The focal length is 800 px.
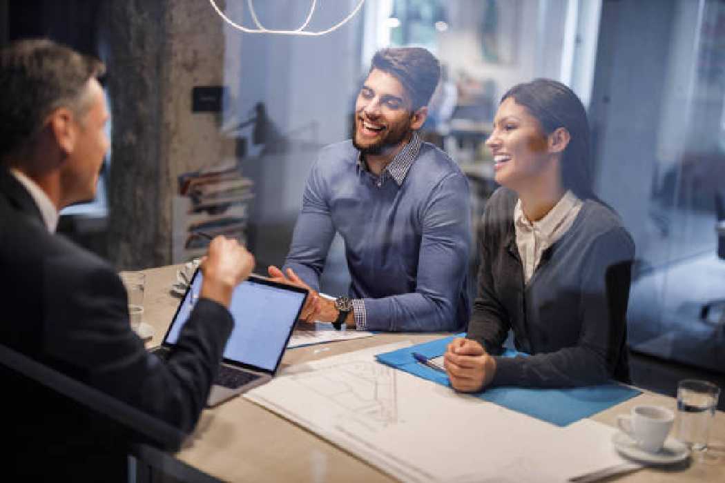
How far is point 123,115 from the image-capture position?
2664 mm

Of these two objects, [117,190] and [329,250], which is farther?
[117,190]

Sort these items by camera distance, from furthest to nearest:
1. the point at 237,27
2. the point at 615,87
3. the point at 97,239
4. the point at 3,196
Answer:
the point at 237,27
the point at 615,87
the point at 97,239
the point at 3,196

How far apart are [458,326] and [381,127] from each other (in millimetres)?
556

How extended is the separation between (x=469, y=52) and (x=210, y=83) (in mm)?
1380

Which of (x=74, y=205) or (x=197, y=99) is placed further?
(x=197, y=99)

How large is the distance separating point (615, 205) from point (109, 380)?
6.80 feet

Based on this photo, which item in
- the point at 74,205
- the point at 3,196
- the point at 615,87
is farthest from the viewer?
the point at 615,87

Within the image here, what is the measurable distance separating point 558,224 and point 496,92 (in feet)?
1.50

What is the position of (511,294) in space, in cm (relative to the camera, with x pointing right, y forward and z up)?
(32, 169, -11)

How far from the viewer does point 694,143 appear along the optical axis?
10.9ft

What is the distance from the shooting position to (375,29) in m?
2.12

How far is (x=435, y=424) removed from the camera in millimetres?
1267

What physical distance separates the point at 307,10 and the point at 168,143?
2.85ft

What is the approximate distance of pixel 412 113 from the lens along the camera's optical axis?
2.02 m

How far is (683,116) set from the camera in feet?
10.7

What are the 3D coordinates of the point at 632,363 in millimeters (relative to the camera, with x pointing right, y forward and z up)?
(1227, 3637, -554)

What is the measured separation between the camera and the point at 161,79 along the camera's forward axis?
114 inches

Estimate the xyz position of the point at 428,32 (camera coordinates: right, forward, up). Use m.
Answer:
(0.17, 2.06, 0.54)

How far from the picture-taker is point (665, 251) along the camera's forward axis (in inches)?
141

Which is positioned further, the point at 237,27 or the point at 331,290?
the point at 237,27

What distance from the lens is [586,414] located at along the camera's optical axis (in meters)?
1.32

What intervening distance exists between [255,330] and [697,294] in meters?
2.59
